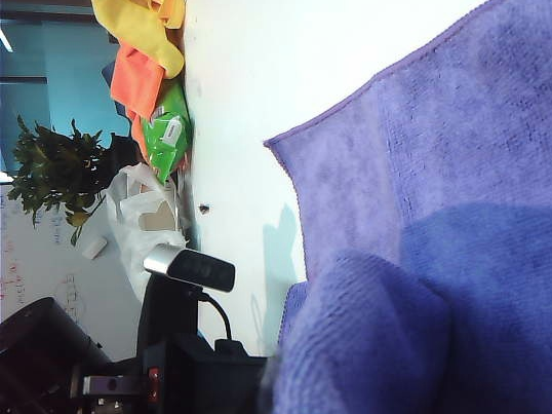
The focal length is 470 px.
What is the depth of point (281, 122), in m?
0.39
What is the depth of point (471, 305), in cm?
18.9
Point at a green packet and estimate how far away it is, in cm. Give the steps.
Location: (167, 130)
Edges: (145, 136), (190, 126)
Span in pixels = √((190 − 145)² + (136 − 126)²) = 46 px
Actual span ≈ 8.0 cm
Depth = focal length × actual span ÷ span in pixels = 470 × 8.0 ÷ 46 = 81.7 cm
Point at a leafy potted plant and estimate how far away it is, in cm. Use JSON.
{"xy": [65, 171], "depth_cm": 89.1}
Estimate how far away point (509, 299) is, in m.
0.17
